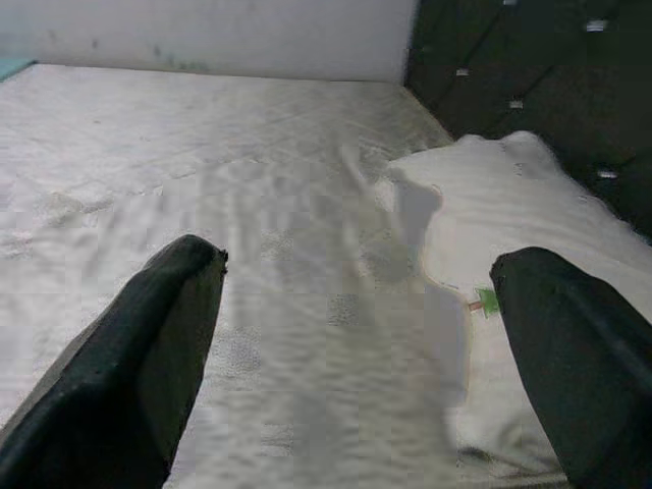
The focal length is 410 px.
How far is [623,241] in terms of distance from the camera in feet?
1.672

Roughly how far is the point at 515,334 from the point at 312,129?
103.8cm

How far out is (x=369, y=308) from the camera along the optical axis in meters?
0.608

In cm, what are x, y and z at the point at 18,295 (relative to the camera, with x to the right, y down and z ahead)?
(-41.3, 7.5, 55.4)

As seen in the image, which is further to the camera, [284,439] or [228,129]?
[228,129]

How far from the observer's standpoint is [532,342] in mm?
88

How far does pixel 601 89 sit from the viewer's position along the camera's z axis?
661 millimetres

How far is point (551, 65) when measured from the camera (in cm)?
76.1

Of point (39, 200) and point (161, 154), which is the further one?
point (161, 154)

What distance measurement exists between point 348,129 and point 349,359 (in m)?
0.728

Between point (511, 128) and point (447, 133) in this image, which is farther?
point (447, 133)

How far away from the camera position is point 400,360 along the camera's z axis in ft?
1.773

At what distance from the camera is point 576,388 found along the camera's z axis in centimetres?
7.3

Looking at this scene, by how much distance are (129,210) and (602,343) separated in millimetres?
774

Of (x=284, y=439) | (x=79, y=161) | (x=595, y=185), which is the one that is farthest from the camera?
(x=79, y=161)

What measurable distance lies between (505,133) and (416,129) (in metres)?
0.305

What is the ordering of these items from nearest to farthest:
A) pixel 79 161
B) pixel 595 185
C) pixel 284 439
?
pixel 284 439
pixel 595 185
pixel 79 161

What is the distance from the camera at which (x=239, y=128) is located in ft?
3.423

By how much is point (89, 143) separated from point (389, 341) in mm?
779

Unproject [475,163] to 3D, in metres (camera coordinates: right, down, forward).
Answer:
(0.234, -0.122, 0.666)

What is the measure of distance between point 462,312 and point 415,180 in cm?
27.7

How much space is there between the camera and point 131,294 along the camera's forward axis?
70 mm

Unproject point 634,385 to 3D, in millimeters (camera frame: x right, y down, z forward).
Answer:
(45, 21, 62)
